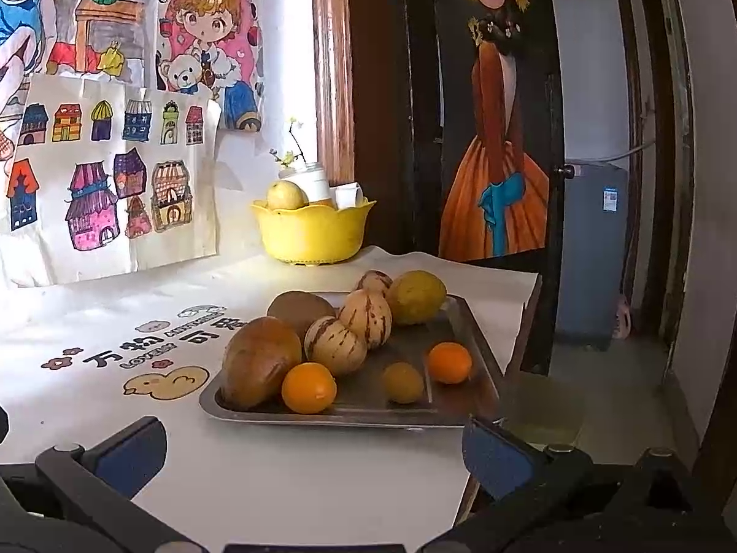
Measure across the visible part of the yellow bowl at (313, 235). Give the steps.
Actual size ~ 16.5 cm
Opposite edges: (260, 232), (363, 233)
Size in pixels = sqrt((363 - 260)**2 + (233 - 232)**2) = 103 px
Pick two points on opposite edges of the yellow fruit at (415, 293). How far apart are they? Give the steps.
Actual size ~ 5.1 cm
Opposite edges: (409, 272), (425, 322)
Size in pixels = sqrt((425 - 409)**2 + (322 - 272)**2) = 52 px
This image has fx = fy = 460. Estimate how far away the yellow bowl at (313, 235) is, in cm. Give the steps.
Distance from the camera = focal length * actual size / size in pixels = 460 * 16.5 / 103 = 73.7 cm
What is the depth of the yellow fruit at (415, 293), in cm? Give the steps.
Distance from the camera = focal length * actual size / size in pixels = 460 * 5.1 / 52 = 45.1 cm
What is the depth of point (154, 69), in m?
0.56
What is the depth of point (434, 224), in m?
1.08
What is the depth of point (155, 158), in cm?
59.6
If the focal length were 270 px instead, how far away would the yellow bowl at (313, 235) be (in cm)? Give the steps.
Distance from the camera = focal length * actual size / size in pixels = 270 * 16.5 / 103 = 43.3 cm
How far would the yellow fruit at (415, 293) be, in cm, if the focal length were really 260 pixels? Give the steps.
Distance from the camera = focal length * actual size / size in pixels = 260 * 5.1 / 52 = 25.5 cm
